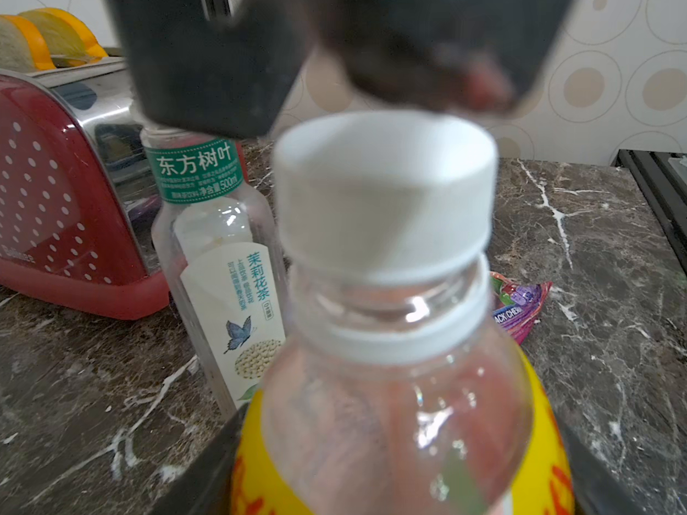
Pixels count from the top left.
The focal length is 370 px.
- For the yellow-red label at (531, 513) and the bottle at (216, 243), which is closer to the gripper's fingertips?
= yellow-red label
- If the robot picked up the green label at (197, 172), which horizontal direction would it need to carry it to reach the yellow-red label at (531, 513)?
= right
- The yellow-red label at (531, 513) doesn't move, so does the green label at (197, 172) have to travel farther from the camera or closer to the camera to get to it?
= closer
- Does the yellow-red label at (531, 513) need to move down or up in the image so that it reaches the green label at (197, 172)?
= up
